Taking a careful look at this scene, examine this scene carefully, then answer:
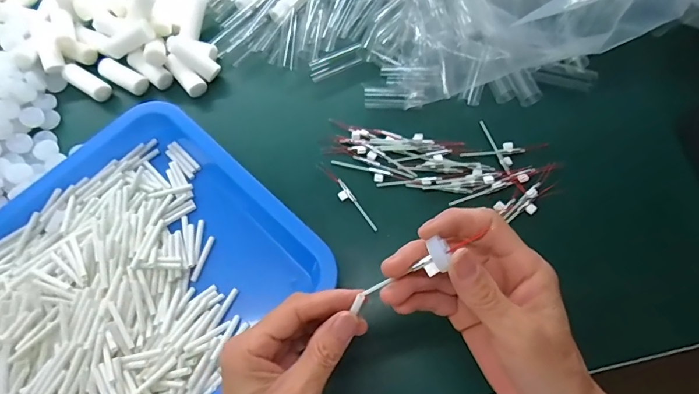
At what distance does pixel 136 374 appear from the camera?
32.5cm

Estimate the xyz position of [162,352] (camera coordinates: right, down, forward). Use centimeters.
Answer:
(-14.4, 12.0, 33.2)

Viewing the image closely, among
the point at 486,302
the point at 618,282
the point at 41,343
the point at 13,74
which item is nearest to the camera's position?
the point at 486,302

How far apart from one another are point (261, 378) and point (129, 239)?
195 millimetres

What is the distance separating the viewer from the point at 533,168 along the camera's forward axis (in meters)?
0.394

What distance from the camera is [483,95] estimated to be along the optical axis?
42.0 centimetres

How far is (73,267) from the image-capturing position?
352 millimetres

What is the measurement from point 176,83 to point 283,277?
0.786ft

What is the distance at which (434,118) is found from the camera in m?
0.430

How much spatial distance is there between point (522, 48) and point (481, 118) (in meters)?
0.088

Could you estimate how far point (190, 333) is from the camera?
341mm

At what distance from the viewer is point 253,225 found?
38.7 cm

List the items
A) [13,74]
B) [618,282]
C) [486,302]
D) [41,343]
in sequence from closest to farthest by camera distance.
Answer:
[486,302] → [41,343] → [13,74] → [618,282]

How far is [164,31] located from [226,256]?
0.822ft

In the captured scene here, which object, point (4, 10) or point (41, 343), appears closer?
point (41, 343)

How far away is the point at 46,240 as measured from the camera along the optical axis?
14.67 inches

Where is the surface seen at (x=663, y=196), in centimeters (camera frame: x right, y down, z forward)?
(29.8, -0.1, 40.9)

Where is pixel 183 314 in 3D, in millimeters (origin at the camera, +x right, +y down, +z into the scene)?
(-135, 96, 352)

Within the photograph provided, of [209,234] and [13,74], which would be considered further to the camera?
[13,74]

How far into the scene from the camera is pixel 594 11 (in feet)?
1.364

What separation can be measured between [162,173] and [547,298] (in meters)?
0.342

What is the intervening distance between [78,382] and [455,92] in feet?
1.309
